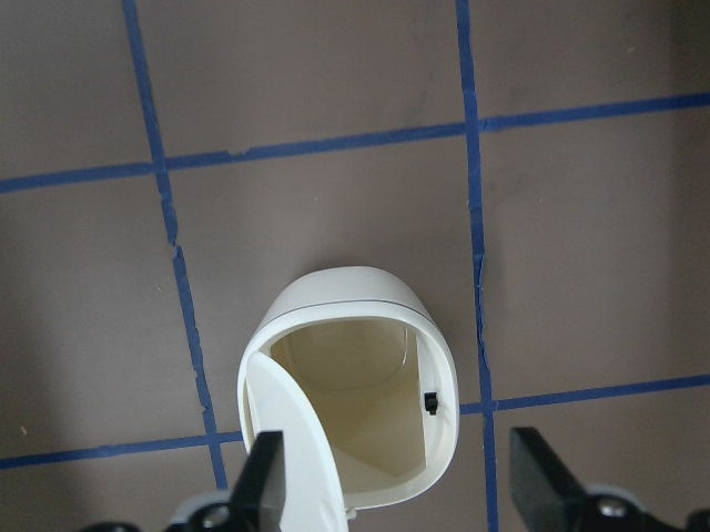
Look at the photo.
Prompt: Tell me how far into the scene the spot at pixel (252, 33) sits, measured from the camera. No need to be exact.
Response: 37 cm

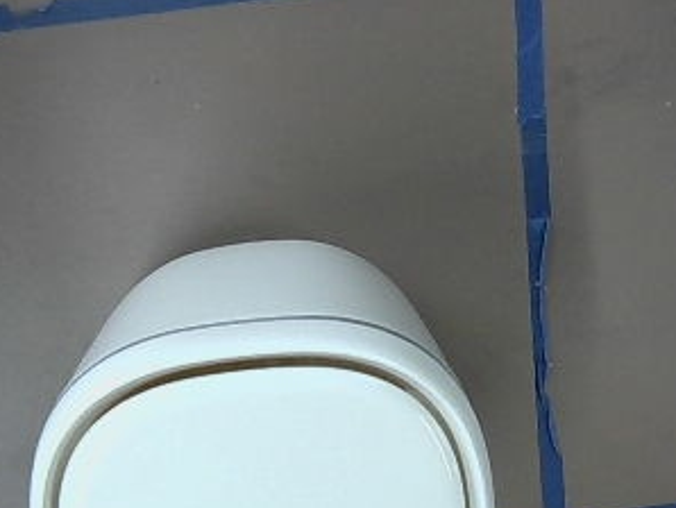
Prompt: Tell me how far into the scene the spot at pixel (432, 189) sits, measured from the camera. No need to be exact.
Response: 41 cm

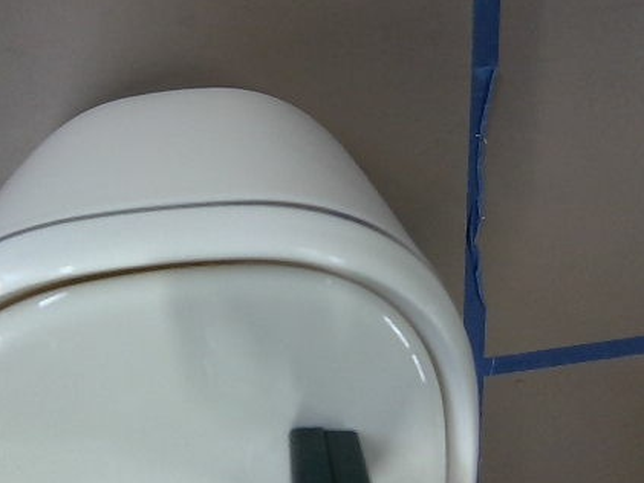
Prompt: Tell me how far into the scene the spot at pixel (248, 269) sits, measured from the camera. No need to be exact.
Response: 14 cm

